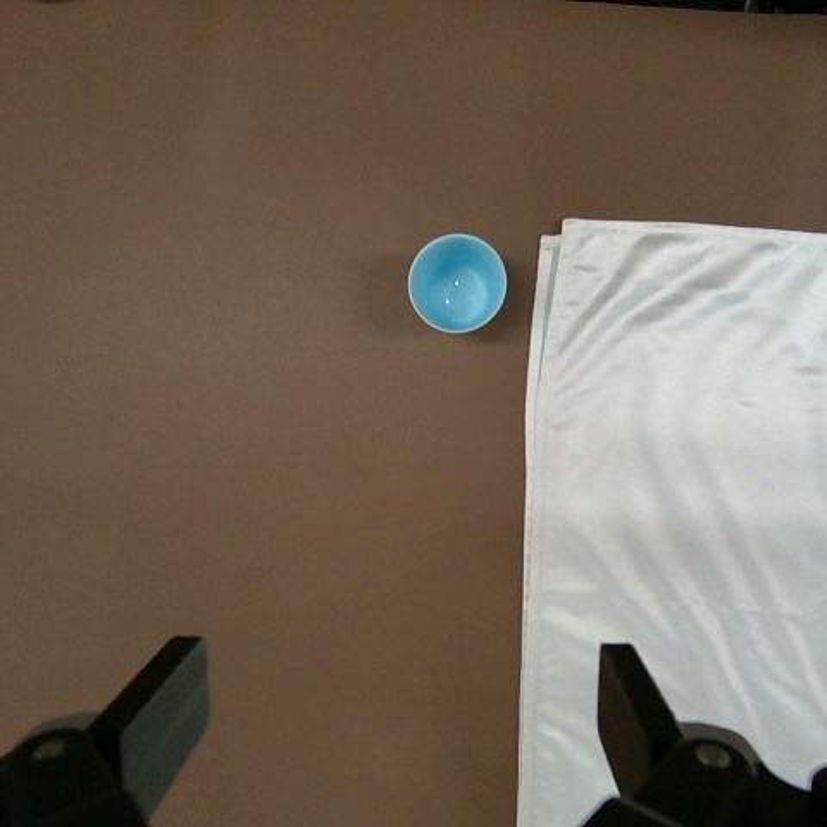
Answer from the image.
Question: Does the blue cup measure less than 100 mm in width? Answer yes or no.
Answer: yes

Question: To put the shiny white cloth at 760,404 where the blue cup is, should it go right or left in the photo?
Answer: left

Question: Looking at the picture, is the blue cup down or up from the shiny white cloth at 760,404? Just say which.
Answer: up

